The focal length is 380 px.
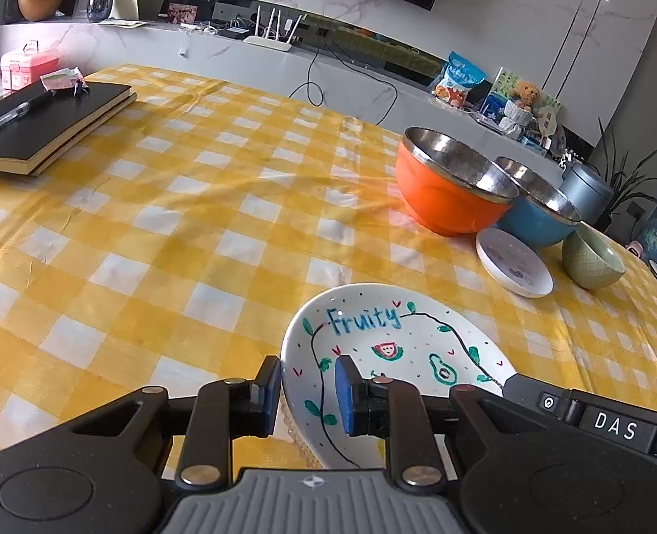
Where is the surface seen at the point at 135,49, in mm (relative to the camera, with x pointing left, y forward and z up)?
(806, 1250, 933)

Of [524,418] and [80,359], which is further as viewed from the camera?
[80,359]

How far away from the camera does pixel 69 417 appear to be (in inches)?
4.81

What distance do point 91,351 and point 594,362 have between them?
383mm

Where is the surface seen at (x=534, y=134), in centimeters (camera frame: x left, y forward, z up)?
(-96.5, 149.8, 62.0)

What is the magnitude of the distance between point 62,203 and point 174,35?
142.3cm

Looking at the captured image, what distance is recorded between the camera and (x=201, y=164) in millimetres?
301

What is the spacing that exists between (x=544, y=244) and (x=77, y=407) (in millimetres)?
420

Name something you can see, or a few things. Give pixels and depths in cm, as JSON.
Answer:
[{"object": "pen", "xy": [8, 115], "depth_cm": 22.4}, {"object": "low white TV cabinet", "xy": [210, 45], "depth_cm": 126.0}, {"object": "blue steel bowl", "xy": [538, 211], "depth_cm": 33.1}, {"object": "black notebook", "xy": [33, 126], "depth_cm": 23.5}, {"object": "green ceramic bowl", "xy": [594, 254], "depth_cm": 33.7}, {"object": "yellow checked table", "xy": [159, 242], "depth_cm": 21.8}]

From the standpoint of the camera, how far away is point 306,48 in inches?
54.83

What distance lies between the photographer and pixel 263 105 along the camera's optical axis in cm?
45.5

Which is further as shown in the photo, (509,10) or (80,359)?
(509,10)

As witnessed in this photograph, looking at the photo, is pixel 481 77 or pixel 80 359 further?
pixel 481 77

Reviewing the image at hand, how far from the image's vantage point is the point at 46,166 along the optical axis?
0.233 metres

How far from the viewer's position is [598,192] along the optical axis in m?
1.274

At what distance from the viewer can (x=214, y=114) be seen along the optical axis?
1.287 ft

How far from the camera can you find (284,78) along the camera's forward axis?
4.401ft

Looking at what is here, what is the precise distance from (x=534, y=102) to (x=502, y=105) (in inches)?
6.38
